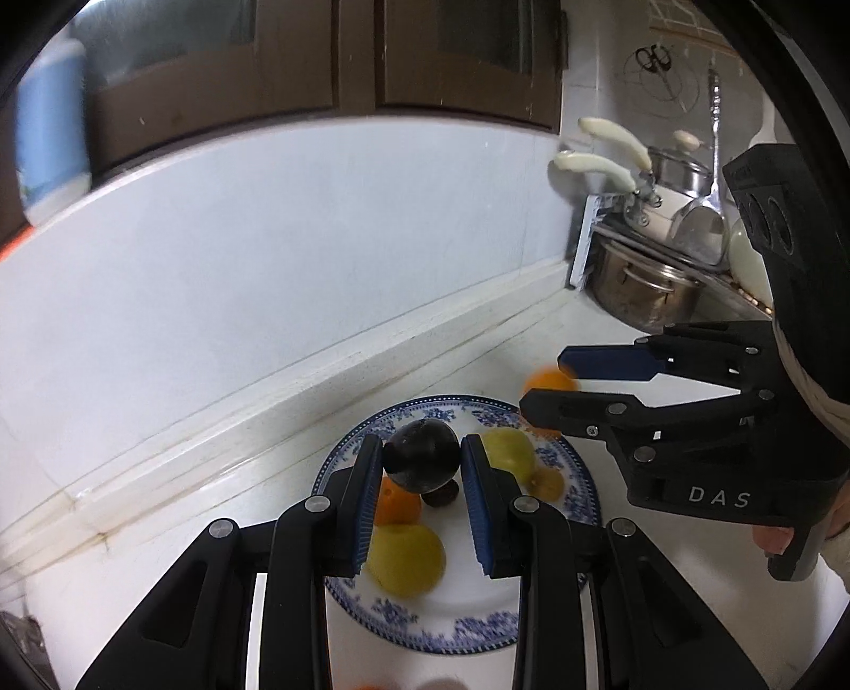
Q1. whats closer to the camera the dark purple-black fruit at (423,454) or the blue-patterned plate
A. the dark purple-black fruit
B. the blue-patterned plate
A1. A

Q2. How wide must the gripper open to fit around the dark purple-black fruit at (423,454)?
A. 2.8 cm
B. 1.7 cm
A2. A

